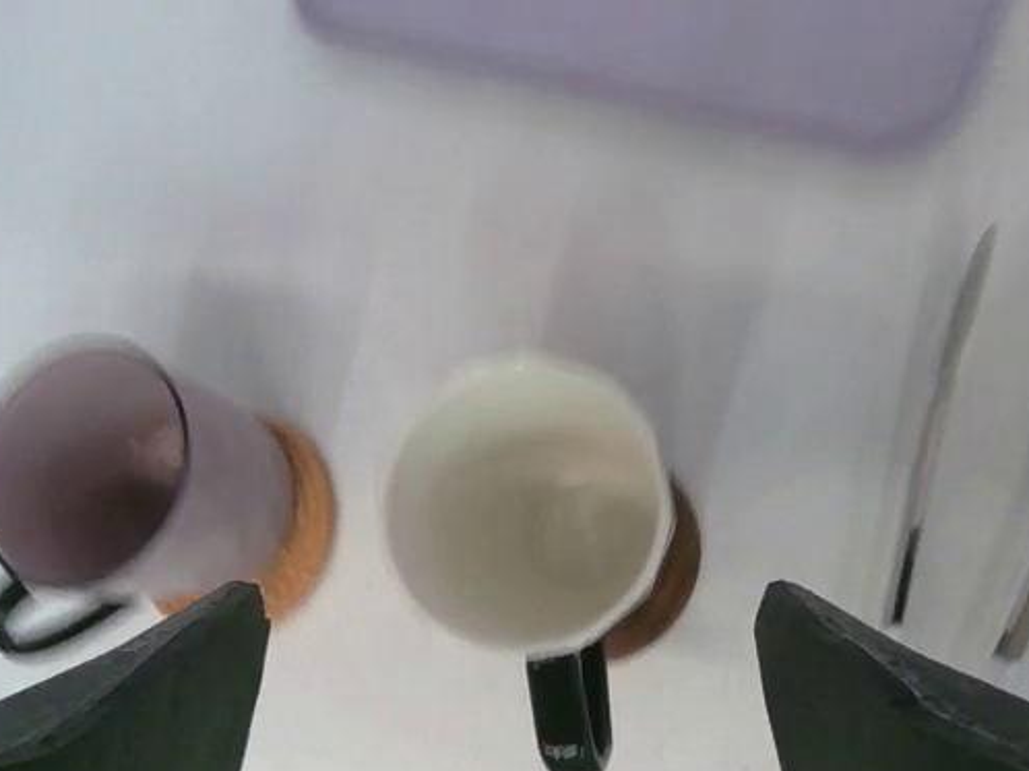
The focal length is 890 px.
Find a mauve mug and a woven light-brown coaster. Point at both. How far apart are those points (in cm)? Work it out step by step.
Mauve mug: at (129, 470), depth: about 39.6 cm
Woven light-brown coaster: at (298, 567), depth: about 38.2 cm
Gap in the image plane: about 9.0 cm
Depth gap = 39.6 - 38.2 = 1.4 cm
Straight-line distance = sqrt(gap in the image plane^2 + depth gap^2) = sqrt(9.0^2 + 1.4^2) = 9.1 cm
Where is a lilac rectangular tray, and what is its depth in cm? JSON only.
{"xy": [833, 71], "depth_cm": 35.8}
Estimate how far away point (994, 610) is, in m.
0.32
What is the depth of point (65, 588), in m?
0.30
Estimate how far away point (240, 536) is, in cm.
34.5
